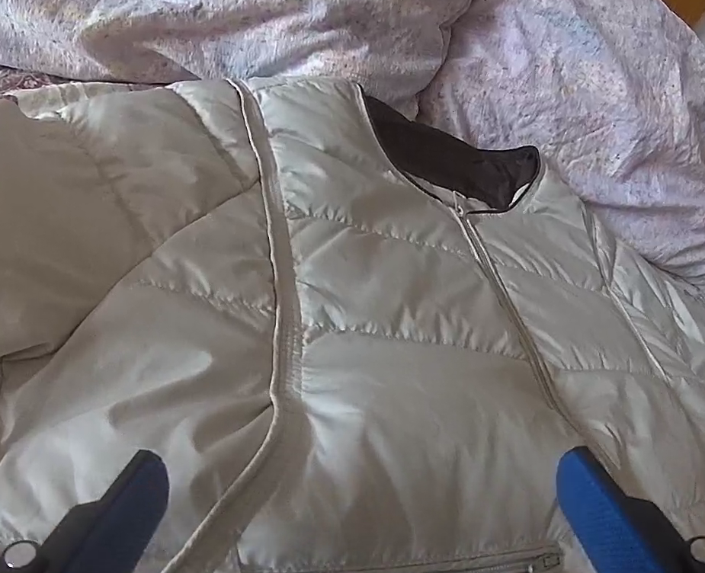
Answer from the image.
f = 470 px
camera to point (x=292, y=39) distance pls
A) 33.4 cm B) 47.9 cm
A) 33.4 cm
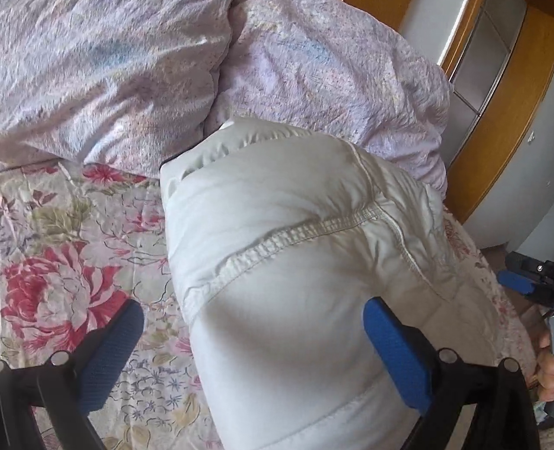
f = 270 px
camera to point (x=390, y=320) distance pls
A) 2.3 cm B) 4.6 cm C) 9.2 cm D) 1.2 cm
C) 9.2 cm
